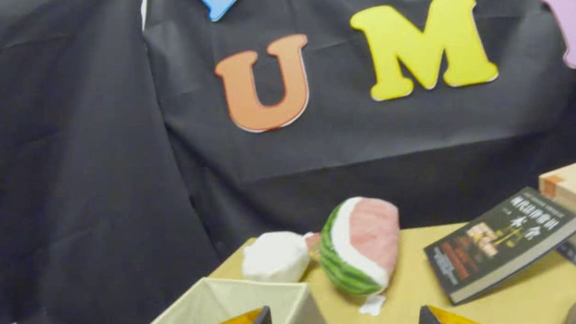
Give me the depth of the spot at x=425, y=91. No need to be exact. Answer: around 0.72 m
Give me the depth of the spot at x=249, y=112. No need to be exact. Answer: around 0.97 m
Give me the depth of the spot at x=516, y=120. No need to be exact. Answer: around 0.62 m
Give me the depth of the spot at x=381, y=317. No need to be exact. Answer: around 0.42 m
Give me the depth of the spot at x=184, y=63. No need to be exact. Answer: around 1.04 m
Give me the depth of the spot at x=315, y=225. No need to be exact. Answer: around 0.95 m
